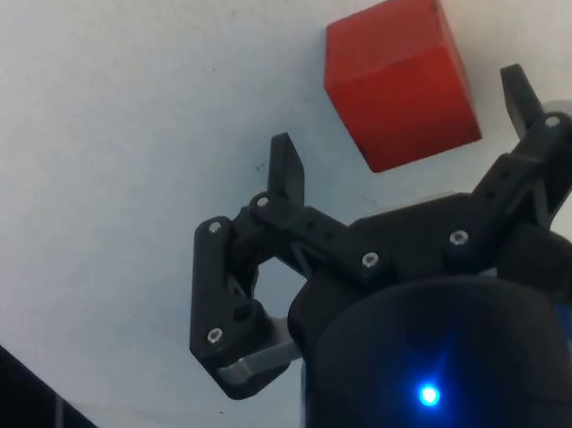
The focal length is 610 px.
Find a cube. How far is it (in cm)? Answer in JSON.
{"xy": [400, 78], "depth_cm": 22.9}
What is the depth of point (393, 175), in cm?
32.9
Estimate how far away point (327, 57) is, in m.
0.25
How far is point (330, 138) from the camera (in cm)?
31.3
